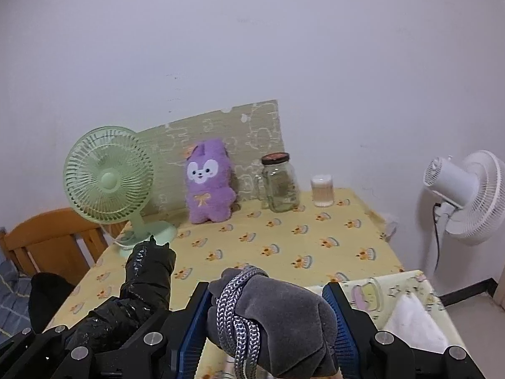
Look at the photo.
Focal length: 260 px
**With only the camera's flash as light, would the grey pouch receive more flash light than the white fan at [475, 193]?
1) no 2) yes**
2

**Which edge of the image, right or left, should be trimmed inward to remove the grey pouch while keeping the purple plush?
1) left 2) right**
2

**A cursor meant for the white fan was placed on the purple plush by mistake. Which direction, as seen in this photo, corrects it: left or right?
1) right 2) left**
1

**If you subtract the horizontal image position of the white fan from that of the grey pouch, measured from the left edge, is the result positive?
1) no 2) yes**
1

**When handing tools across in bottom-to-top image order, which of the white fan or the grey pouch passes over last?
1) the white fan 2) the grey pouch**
1

